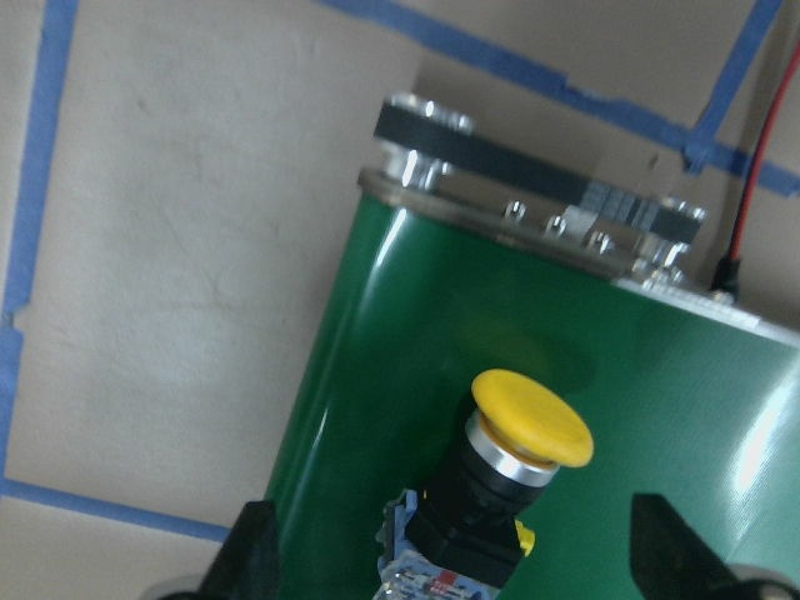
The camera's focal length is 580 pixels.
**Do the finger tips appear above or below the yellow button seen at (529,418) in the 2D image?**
below

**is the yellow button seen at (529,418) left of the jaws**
no

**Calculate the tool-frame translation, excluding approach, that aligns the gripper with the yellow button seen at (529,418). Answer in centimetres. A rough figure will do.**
right by 2, up by 2

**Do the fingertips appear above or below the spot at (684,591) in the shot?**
above

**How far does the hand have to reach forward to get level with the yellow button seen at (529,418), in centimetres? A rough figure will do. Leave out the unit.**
1

